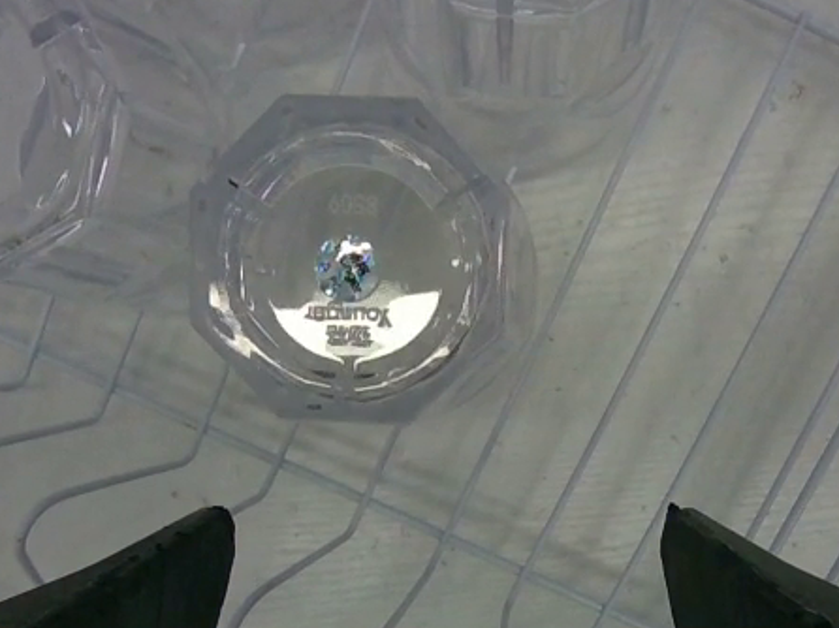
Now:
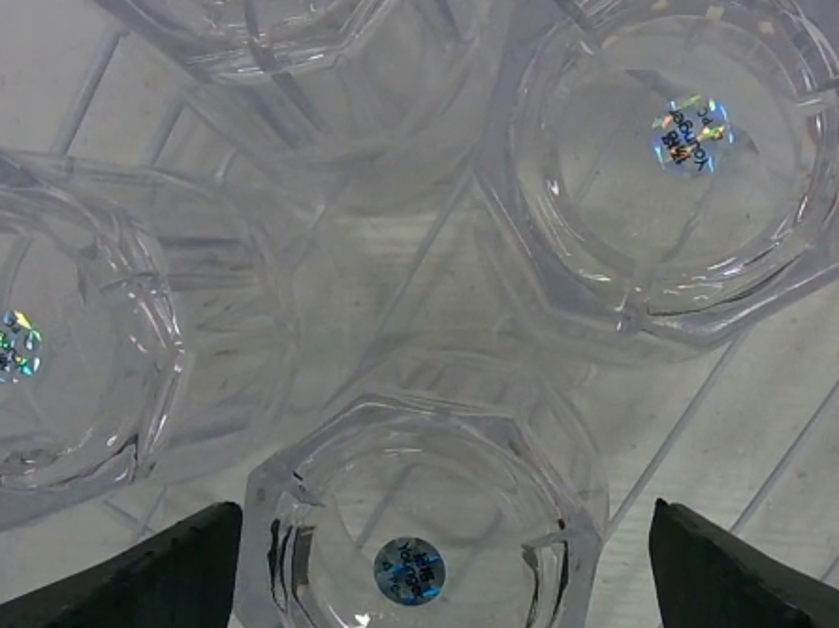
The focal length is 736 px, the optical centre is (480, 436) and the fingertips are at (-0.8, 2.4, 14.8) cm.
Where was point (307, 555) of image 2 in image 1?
[253, 263]
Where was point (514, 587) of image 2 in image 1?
[444, 276]
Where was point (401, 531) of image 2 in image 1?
[335, 230]
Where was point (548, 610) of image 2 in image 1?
[478, 286]
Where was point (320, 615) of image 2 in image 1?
[272, 321]
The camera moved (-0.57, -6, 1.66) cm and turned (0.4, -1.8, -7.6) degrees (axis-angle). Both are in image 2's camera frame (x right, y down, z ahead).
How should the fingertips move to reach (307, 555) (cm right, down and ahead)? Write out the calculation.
In image 1: (253, 263)
Lens distortion: small
With the camera's turn undone = (253, 263) rotated by (-0.4, 1.8, 7.6) degrees = (303, 243)
Shift in y = 243 − 555 = -312 px
Pixels from centre = 243 − 436 = -193 px
Depth = (focal length × move down − pixels from centre × move ahead) / shift = (736 × (-6) − (-193) × 1.66) / (-312) = (-4416 − (-320.38)) / (-312) = -4095.62 / (-312) = 13.1 cm
Right of the camera = (x − centre x) × depth / focal length = (307 − 480) × 13.1 / 736 = -3.1 cm
Down from the camera = (y − centre y) × depth / focal length = (555 − 436) × 13.1 / 736 = 2.1 cm
From the fingertips = (right, down, depth) − fingertips = (-3.1, 2.1, 13.1) − (-0.8, 2.4, 14.8) = (-2.3, -0.3, -1.7) cm
Between the fingers? maybe
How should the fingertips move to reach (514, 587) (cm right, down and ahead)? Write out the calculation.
In image 1: (444, 276)
Lens distortion: small
With the camera's turn undone = (444, 276) rotated by (-0.4, 1.8, 7.6) degrees = (488, 280)
Shift in y = 280 − 587 = -307 px
Pixels from centre = 280 − 436 = -156 px
Depth = (focal length × move down − pixels from centre × move ahead) / shift = (736 × (-6) − (-156) × 1.66) / (-307) = (-4416 − (-258.96)) / (-307) = -4157.04 / (-307) = 13.5 cm
Right of the camera = (x − centre x) × depth / focal length = (514 − 480) × 13.5 / 736 = 0.6 cm
Down from the camera = (y − centre y) × depth / focal length = (587 − 436) × 13.5 / 736 = 2.8 cm
From the fingertips = (right, down, depth) − fingertips = (0.6, 2.8, 13.5) − (-0.8, 2.4, 14.8) = (1.4, 0.4, -1.3) cm
Between the fingers? yes
